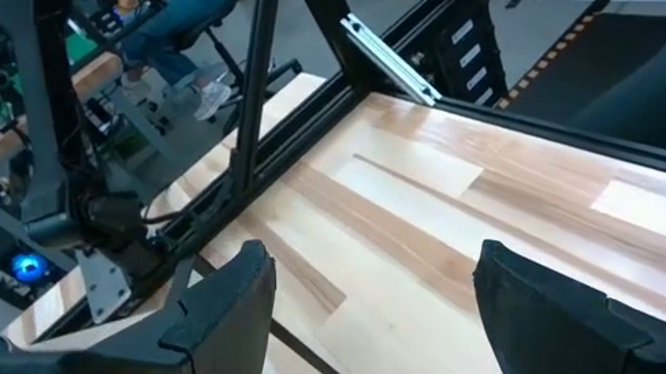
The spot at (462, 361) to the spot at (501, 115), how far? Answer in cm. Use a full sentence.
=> A string stretched from the spot at (462, 361) to the spot at (501, 115) would measure 26.3cm.
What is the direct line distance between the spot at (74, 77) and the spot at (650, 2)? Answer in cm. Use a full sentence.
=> Measured in 3D, the distance from the spot at (74, 77) to the spot at (650, 2) is 220.5cm.
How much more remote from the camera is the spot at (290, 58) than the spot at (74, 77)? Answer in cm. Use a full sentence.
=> Taking the spot at (74, 77) as the reference, the spot at (290, 58) is farther away by 119.0cm.
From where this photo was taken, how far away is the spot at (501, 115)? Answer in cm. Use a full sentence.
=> The distance between the lens and the spot at (501, 115) is 46.3cm.
